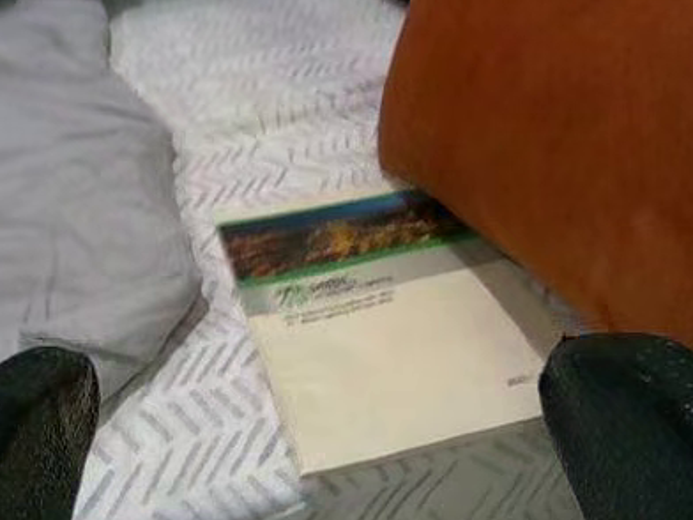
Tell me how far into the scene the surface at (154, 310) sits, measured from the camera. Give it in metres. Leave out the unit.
0.484
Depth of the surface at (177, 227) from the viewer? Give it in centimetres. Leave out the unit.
58.1
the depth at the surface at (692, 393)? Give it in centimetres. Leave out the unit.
7.7
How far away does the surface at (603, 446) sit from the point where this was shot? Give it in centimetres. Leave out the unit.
8.7
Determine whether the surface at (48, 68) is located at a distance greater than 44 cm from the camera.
Yes
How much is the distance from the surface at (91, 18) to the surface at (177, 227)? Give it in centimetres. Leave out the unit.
55.5
